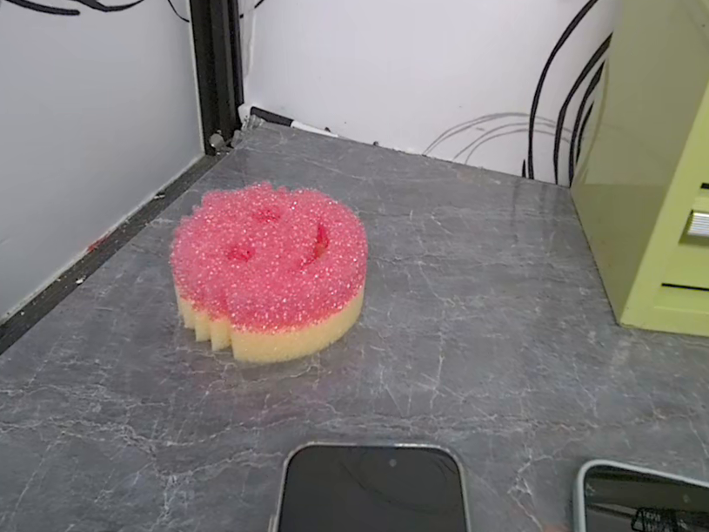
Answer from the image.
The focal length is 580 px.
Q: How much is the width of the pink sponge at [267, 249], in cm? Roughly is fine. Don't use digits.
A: nine centimetres
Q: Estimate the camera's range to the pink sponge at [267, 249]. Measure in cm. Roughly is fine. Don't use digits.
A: thirty centimetres
